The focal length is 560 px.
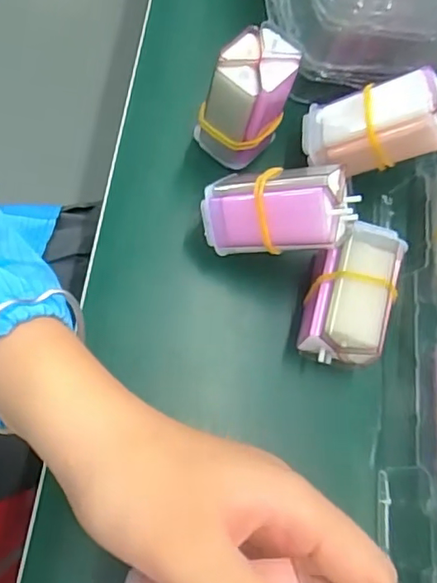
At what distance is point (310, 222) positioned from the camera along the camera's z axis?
245 mm

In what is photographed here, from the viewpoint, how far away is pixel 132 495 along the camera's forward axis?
0.580 feet

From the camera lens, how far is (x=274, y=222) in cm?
25.1

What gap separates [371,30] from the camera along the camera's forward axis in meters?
0.274

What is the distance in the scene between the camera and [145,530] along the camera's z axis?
0.168 metres

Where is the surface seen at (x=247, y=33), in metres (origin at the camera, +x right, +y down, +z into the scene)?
(0.012, -0.118, 0.262)

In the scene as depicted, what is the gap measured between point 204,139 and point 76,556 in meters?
0.219

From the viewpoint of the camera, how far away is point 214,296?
291 millimetres

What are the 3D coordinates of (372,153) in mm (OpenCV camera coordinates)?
(71, -66, 280)

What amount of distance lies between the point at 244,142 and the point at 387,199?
0.083m

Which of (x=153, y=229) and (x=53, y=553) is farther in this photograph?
(x=153, y=229)

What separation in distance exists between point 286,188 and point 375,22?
0.304 feet

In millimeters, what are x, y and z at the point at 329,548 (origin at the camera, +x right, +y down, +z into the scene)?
(35, 85, 193)

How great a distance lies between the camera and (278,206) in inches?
9.76

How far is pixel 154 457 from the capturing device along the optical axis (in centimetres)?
18.9

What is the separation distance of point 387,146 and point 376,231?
0.041 meters

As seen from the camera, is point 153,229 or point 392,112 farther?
point 153,229

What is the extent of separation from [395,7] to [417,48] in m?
0.030

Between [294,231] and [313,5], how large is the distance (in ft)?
0.378

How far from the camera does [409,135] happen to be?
0.267 metres
